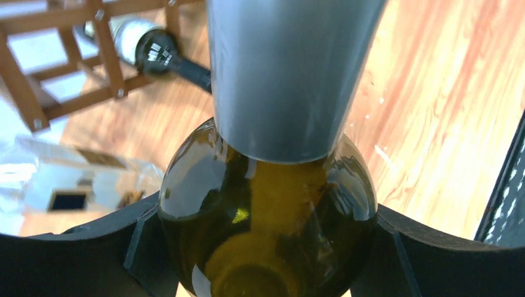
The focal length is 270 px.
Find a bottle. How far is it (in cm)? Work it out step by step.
Location: (147, 44)
Edge pixels: (149, 76), (172, 34)
Size in pixels = √((172 - 149)² + (76 - 34)²) = 48 px
Actual size ≈ 6.6 cm
Depth = focal length × actual size / size in pixels = 270 × 6.6 / 48 = 37.1 cm
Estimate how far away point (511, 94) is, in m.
0.29
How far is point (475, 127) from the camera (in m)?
0.29
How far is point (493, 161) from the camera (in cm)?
28.1
